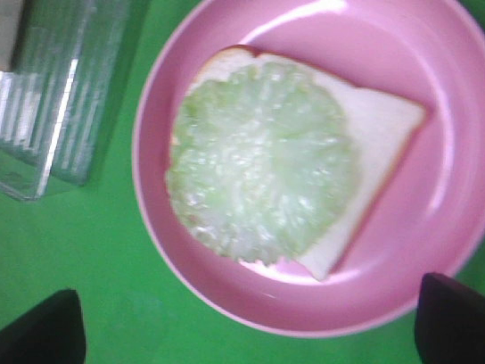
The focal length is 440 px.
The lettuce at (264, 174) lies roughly 14.0 cm from the fingertips.
